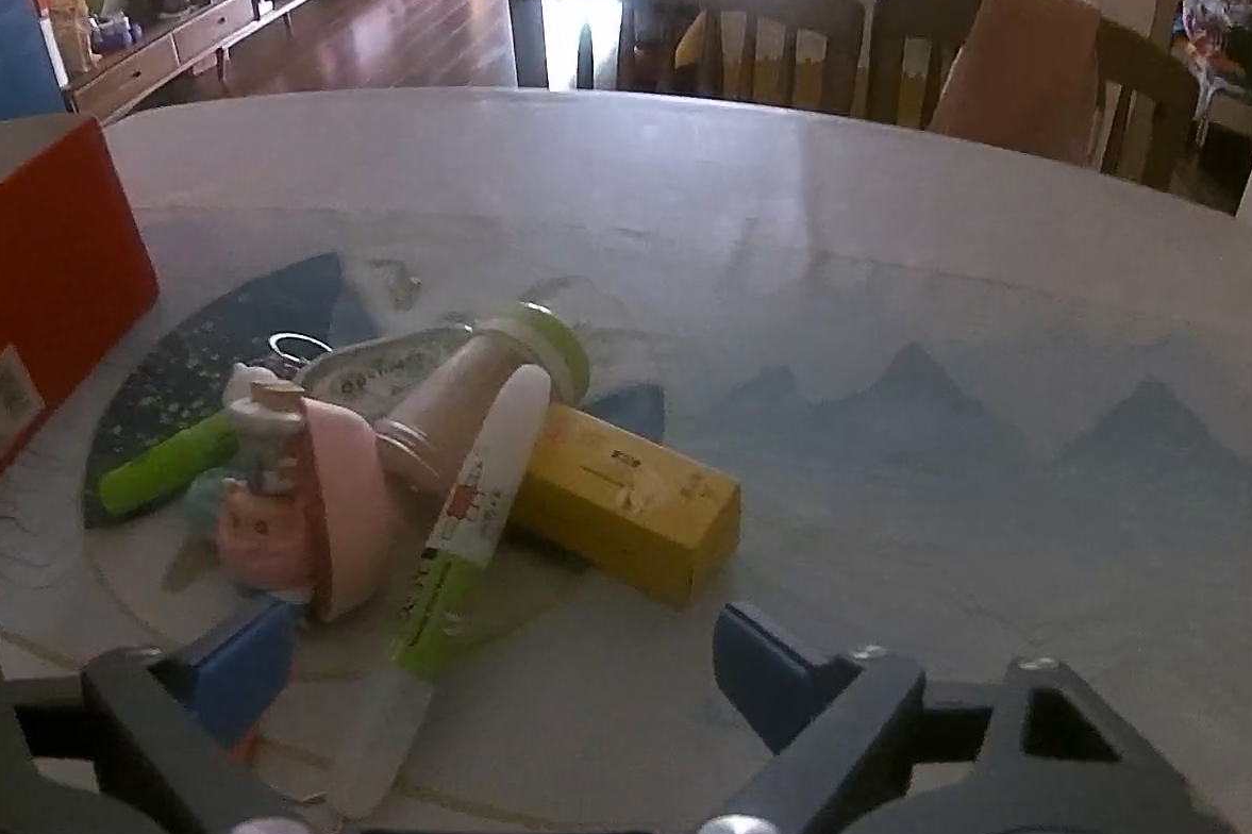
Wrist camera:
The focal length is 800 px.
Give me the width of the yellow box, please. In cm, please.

4.2cm

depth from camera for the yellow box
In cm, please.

Close to 23.1cm.

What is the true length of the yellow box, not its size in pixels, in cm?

It's about 6.8cm long.

